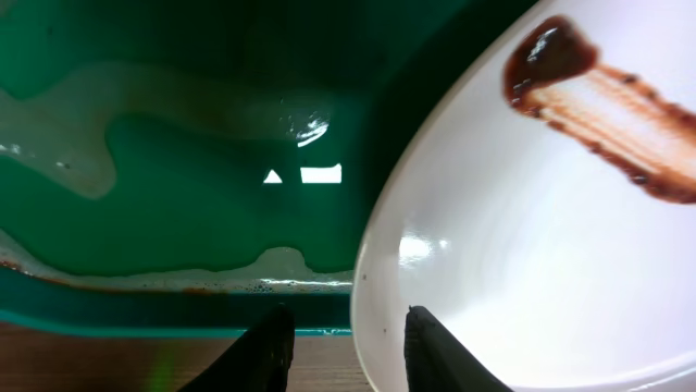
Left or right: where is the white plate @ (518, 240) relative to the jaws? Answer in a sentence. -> The side of the gripper that the white plate @ (518, 240) is on is the right.
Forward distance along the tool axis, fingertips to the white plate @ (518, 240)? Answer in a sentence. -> Only counting the approach direction, the white plate @ (518, 240) is forward of the fingertip plane by 27 millimeters.
